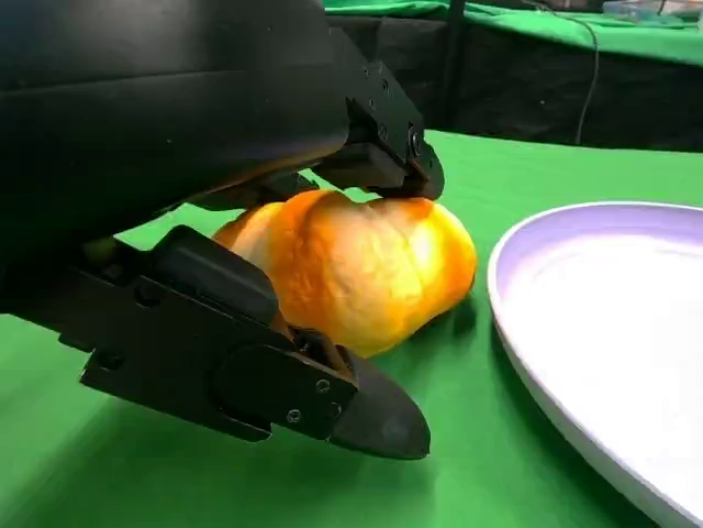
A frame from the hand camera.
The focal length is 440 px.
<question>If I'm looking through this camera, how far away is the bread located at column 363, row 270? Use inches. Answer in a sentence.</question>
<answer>Measured from the camera, the bread located at column 363, row 270 is 4.9 in away.</answer>
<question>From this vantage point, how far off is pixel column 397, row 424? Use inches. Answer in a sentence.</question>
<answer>Pixel column 397, row 424 appears at a camera distance of 3.9 in.</answer>
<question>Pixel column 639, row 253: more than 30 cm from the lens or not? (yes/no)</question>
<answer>No.</answer>
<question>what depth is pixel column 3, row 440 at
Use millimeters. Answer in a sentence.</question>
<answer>In this image, the depth of pixel column 3, row 440 is roughly 124 mm.</answer>
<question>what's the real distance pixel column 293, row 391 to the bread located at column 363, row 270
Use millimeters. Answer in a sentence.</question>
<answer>The 3D distance between pixel column 293, row 391 and the bread located at column 363, row 270 comes to 47 mm.</answer>
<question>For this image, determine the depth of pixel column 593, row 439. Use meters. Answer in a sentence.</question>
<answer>From the viewpoint of this photo, pixel column 593, row 439 is 0.104 m away.</answer>
